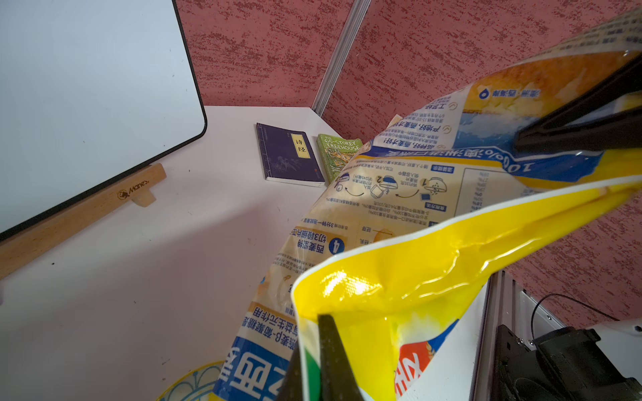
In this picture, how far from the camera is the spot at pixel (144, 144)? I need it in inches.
11 inches.

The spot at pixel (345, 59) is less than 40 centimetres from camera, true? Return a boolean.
False

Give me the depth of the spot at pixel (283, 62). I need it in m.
0.62 metres.

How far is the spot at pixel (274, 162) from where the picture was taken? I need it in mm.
477 millimetres.

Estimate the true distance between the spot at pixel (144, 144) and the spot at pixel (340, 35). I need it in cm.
65 centimetres.

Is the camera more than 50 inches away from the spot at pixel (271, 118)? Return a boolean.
False

